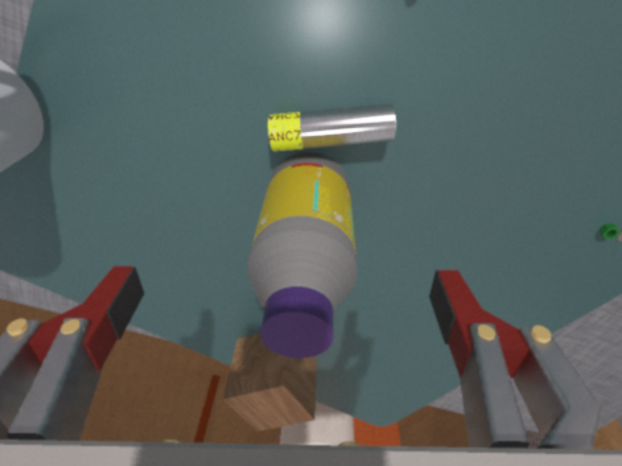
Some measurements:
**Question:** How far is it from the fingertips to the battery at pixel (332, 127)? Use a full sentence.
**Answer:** Right now, the battery at pixel (332, 127) is 10.0 cm from the gripper tips.

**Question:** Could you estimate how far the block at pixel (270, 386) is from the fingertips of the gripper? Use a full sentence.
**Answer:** The straight-line distance between the gripper tips and the block at pixel (270, 386) is 19.3 cm.

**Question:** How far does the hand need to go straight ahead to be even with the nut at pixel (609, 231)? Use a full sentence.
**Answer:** The approach depth from the fingertips to the nut at pixel (609, 231) is about 11.1 cm.

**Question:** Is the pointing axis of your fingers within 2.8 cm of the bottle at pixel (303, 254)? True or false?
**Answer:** True

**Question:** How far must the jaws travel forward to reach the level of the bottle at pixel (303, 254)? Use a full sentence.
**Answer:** Ignoring sideways offset, the bottle at pixel (303, 254) is ahead of the fingertips along the approach axis by 2.8 cm.

